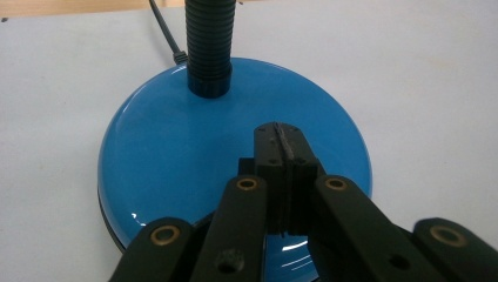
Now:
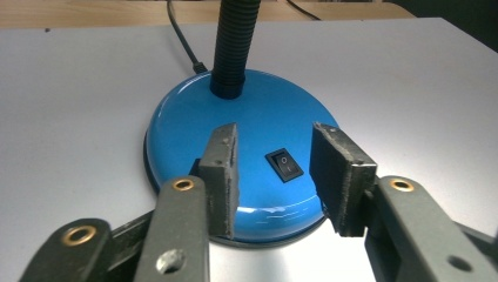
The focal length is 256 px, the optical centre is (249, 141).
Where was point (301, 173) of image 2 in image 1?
hidden
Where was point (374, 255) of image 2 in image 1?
on the gripper
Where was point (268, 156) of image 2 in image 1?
hidden
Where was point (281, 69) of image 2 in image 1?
[284, 56]
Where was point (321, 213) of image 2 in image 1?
hidden
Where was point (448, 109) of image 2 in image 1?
[496, 98]
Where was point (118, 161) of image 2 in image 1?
[70, 184]
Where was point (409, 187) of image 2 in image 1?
on the gripper
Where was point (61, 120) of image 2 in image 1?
[4, 132]
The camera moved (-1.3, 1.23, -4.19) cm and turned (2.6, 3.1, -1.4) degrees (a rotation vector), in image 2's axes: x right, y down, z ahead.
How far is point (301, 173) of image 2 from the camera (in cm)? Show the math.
In image 1: hidden, so can't triangulate
Depth by eye ≈ 15.2 cm
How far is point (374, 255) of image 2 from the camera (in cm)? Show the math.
In image 1: it moves with the camera, so can't triangulate
Depth by eye ≈ 7.0 cm
